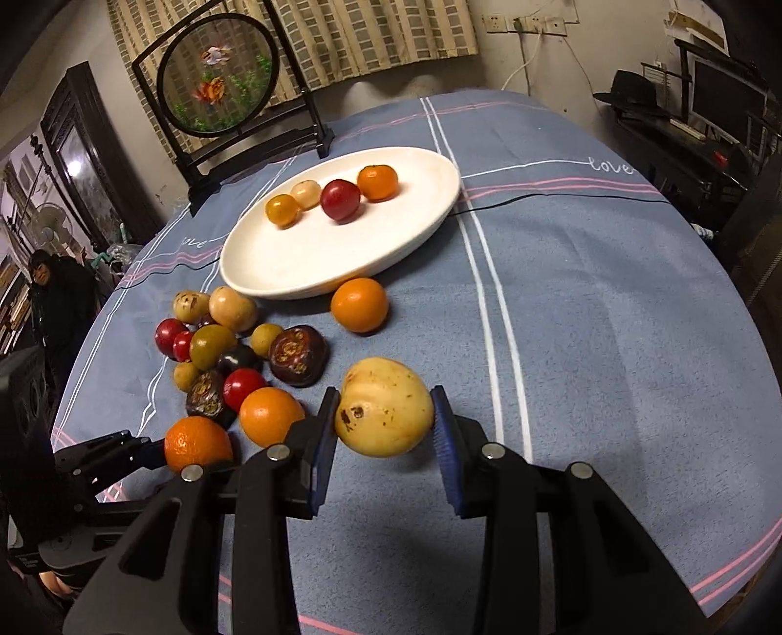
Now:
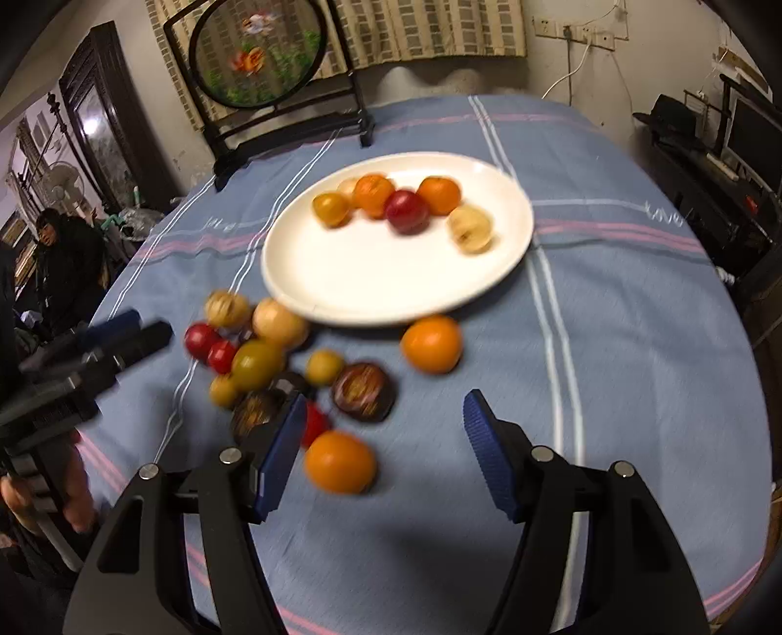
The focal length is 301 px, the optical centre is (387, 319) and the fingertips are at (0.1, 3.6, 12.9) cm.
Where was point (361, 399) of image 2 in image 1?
[292, 359]
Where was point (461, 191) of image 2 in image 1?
[397, 175]
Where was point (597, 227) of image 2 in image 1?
[533, 184]
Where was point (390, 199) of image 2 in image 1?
[326, 190]
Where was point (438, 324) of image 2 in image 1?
[361, 284]
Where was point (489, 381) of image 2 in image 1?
[418, 331]
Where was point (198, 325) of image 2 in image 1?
[165, 321]
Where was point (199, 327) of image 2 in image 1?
[166, 323]
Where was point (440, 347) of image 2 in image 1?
[363, 302]
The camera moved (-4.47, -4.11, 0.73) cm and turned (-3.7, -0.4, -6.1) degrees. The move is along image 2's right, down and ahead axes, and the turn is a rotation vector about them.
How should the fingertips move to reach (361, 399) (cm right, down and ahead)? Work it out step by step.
Same point in image 1: (292, 359)
Lens distortion: small
Corrected for the turn = (292, 359) rotated by (3.7, 0.4, 6.1) degrees = (292, 329)
Disparity in y = 329 - 399 = -70 px
Pixels from centre = 329 - 319 = 10 px
Depth = (focal length * move down - pixels from centre * move ahead) / disparity = (301 * (-4.11) - 10 * 0.73) / (-70) = (-1237.11 - 7.3) / (-70) = -1244.41 / (-70) = 17.8 cm
Right of the camera ~ -1.6 cm
Down from the camera ~ 4.9 cm
Offset = (right, down, depth) - fingertips = (-1.6, 4.9, 17.8) - (0.1, 3.6, 12.9) = (-1.7, 1.3, 4.9) cm
Between the fingers? no
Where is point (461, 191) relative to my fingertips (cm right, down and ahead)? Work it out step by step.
Same point in image 1: (397, 175)
Lens distortion: too large to triangulate
Depth ~ 27.3 cm
Right of the camera ~ 7.3 cm
Down from the camera ~ -12.7 cm
Offset = (right, down, depth) - fingertips = (7.3, -12.7, 27.3) - (0.1, 3.6, 12.9) = (7.2, -16.3, 14.4) cm
Between the fingers? no
